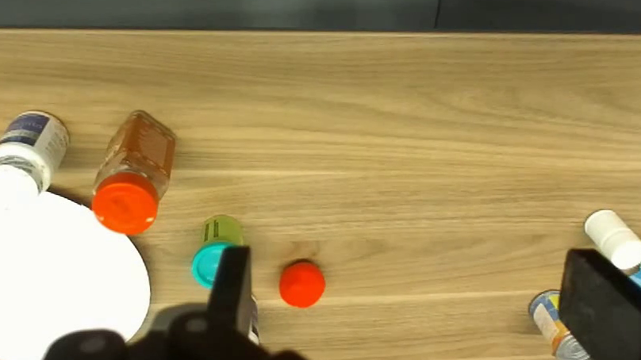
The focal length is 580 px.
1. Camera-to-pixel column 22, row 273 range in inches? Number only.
21
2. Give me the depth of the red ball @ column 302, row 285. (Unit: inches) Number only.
22
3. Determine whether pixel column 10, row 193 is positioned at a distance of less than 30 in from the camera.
Yes
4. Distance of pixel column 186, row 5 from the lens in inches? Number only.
51
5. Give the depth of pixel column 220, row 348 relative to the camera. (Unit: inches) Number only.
4
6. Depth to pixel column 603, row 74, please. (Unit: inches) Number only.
20
